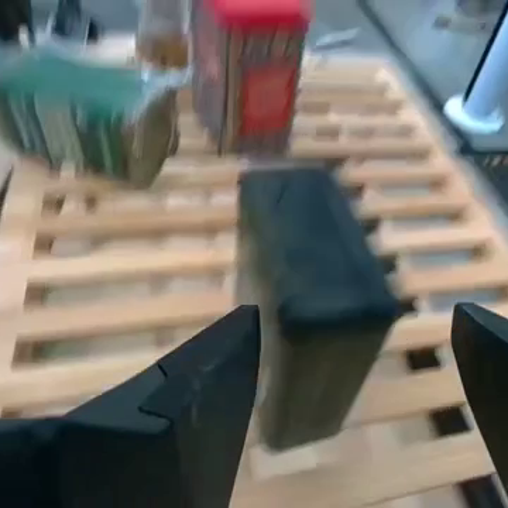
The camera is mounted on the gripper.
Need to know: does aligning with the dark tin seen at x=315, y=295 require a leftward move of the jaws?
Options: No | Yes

Yes

